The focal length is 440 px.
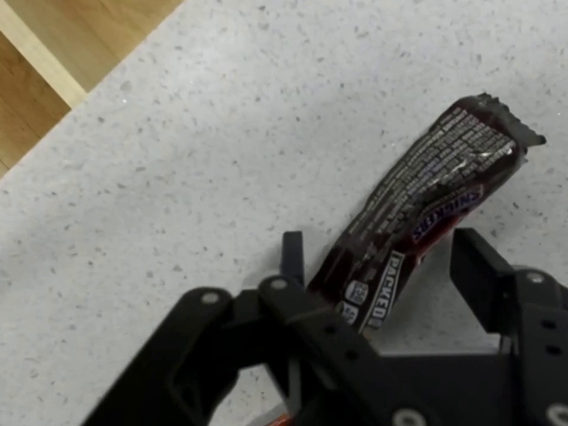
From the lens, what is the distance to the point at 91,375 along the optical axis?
20.0 centimetres

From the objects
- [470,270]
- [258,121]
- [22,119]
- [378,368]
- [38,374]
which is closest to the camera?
[378,368]

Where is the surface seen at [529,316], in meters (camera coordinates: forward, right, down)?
(0.098, 0.056, 0.024)

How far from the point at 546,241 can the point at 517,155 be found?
0.049 metres

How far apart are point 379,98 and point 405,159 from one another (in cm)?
2.5

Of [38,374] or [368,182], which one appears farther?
[38,374]

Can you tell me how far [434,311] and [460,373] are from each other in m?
0.099

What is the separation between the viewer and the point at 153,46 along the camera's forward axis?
0.162 metres

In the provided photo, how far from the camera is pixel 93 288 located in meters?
0.189

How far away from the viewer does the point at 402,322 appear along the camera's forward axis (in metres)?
0.188

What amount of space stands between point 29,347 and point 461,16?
222 mm

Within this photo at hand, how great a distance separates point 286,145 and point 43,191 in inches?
3.88

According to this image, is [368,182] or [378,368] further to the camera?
[368,182]

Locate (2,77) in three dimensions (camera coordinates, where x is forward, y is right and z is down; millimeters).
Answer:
(1041, -651, -313)

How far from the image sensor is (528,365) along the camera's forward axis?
0.271 ft

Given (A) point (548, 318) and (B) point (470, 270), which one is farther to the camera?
(B) point (470, 270)

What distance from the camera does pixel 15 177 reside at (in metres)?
0.178

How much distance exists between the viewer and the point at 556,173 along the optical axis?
0.554 ft

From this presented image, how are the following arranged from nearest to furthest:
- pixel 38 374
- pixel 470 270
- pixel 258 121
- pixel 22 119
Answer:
1. pixel 470 270
2. pixel 258 121
3. pixel 38 374
4. pixel 22 119

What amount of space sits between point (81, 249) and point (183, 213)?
4.5cm

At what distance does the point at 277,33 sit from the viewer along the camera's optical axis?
162 millimetres

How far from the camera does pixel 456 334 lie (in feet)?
0.616

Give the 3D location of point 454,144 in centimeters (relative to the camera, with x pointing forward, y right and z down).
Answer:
(15.7, 6.2, -2.5)
